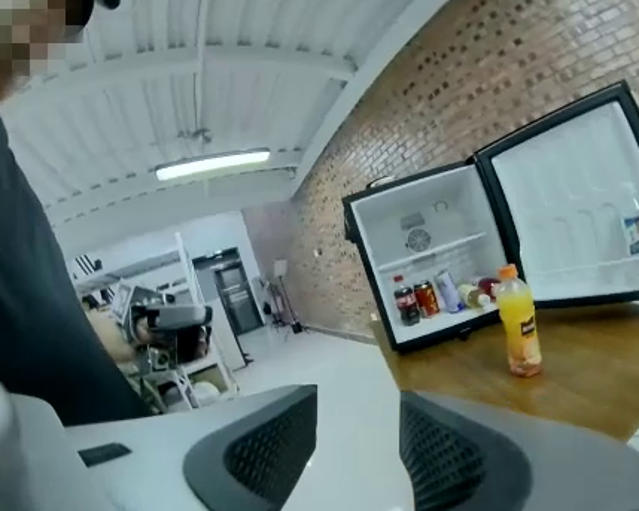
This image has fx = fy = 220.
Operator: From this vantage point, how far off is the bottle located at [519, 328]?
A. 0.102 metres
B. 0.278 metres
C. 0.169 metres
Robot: B
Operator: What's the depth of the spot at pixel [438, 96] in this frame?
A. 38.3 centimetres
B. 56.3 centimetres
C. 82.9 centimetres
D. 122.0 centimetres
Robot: D
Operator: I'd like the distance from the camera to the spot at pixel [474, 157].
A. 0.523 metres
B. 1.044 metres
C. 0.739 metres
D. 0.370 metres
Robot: A
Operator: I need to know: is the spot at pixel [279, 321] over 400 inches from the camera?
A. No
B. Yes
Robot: A
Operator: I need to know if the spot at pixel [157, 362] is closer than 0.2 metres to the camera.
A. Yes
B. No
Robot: B
